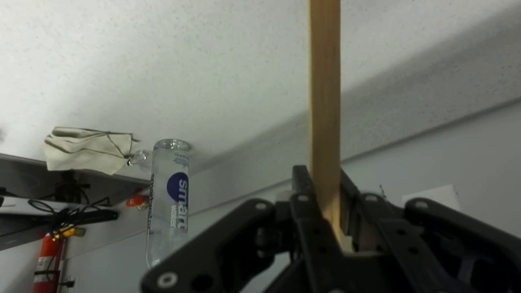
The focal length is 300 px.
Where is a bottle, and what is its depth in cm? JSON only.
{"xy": [167, 227], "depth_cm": 53.6}
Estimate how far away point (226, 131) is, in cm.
59.9
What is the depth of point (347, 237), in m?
0.134
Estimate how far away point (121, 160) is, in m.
0.655
